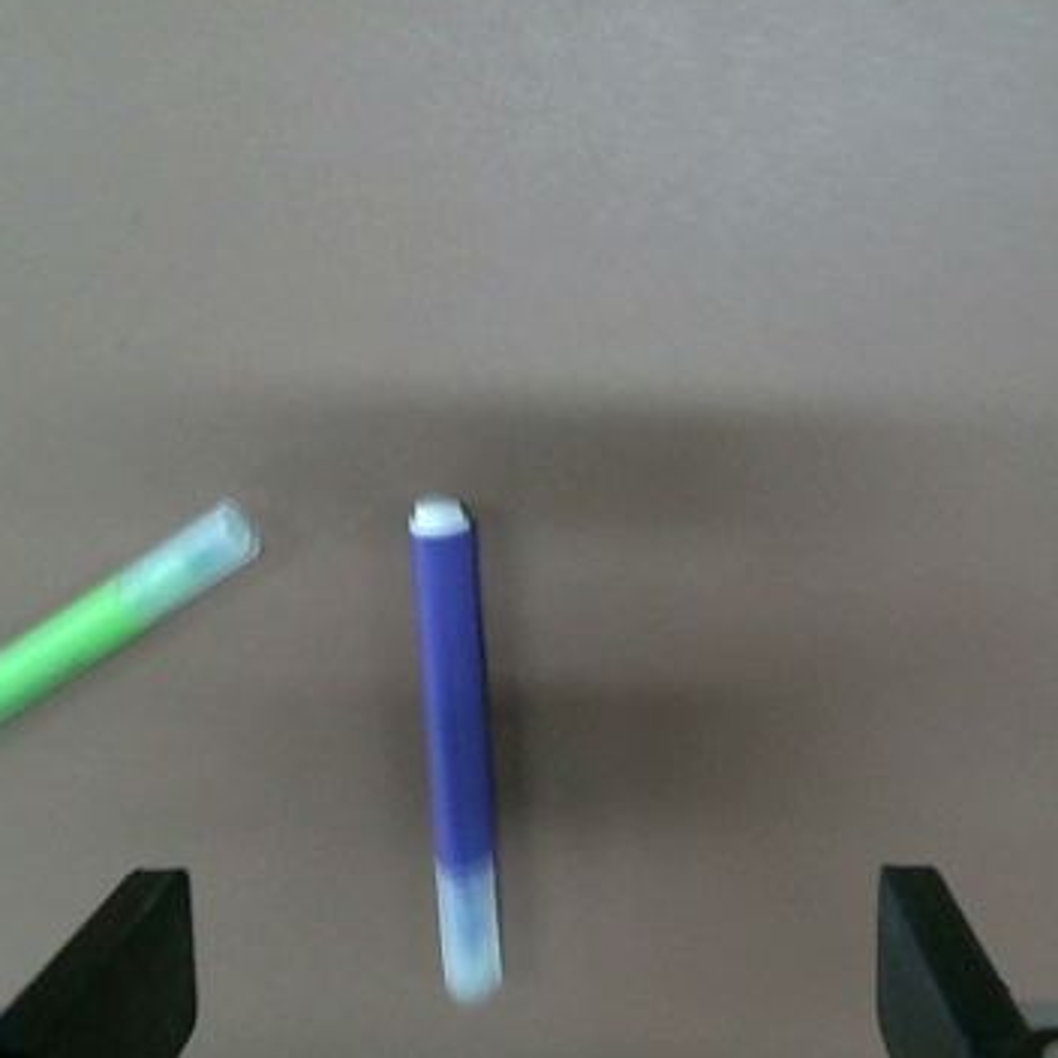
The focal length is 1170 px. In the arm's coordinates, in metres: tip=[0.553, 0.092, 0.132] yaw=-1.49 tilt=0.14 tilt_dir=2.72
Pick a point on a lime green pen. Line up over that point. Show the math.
Lime green pen: at (217, 545)
Going straight down, the gripper lands at: (605, 586)
Gap right in the picture: about -0.098 m
Gap up in the picture: about 0.012 m
Picture right, in the arm's axes = (cos(yaw), sin(yaw)) = (cos(-1.49), sin(-1.49)) = (0.081, -0.997)
Picture up, in the arm's axes = (-sin(yaw), cos(yaw)) = (0.997, 0.081)
Move = gap right * picture right + gap up * picture up = -0.098 * (0.081, -0.997) + 0.012 * (0.997, 0.081) = (0.004, 0.099) m
New position = tip + move = (0.553, 0.092) + (0.004, 0.099) = (0.557, 0.191) m
Distance to move = sqrt(0.004^2 + 0.099^2) = 0.099 m
Lined up to begin with (within 0.02 m)? 0.099 >= 0.02, so no
